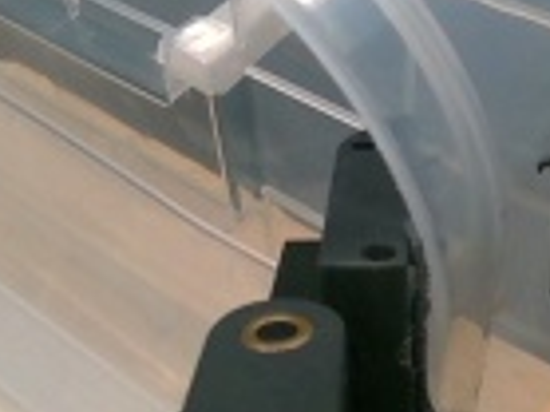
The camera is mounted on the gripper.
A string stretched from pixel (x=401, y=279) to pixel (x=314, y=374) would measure 1.5cm.
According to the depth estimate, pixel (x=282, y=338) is 7.4cm from the camera.
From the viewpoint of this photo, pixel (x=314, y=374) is 6.7cm away.
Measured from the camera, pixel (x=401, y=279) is 7.8cm away.
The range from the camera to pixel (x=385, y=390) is 8.0cm.
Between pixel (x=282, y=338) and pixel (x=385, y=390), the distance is 1.2cm.
